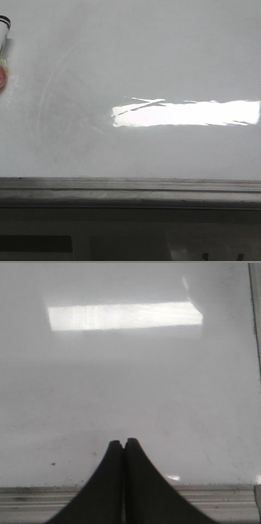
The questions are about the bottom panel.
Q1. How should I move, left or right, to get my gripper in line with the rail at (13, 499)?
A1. left

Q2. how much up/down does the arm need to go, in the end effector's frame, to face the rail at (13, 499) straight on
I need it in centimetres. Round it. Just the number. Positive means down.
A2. +5

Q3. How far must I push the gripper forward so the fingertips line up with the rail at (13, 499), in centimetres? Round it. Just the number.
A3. 3

